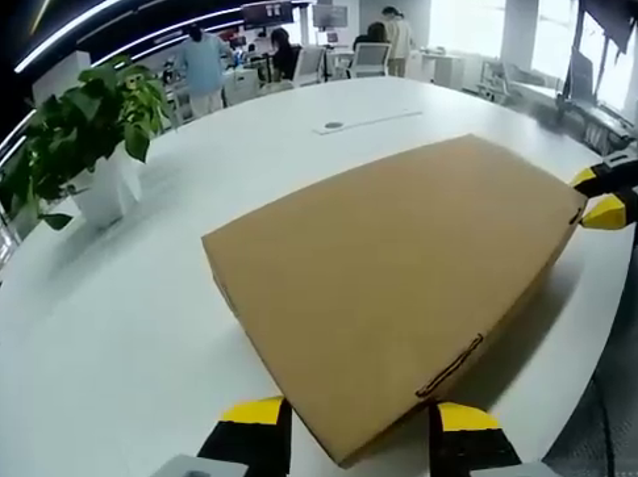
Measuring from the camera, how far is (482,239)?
0.463ft

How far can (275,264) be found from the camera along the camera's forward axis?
5.67 inches

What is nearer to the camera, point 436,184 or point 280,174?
point 436,184

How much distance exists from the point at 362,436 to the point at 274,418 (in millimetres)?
32

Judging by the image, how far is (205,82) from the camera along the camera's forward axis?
7.182 feet

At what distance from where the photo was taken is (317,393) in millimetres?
90

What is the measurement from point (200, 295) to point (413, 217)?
218 millimetres

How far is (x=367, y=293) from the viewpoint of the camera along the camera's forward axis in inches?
4.84

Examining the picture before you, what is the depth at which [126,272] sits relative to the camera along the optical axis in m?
0.314

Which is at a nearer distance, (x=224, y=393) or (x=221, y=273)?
(x=221, y=273)

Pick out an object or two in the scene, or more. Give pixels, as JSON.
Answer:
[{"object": "white desk", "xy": [100, 326]}]

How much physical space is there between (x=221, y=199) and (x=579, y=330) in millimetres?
477

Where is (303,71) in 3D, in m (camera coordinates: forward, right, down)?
(2.302, -0.209, -1.594)

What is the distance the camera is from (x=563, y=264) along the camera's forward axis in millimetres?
223

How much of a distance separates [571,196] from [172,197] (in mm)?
553

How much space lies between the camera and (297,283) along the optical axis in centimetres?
13.3

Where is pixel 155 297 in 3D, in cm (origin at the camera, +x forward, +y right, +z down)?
(27.1, -18.8, 5.9)

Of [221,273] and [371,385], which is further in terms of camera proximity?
[221,273]
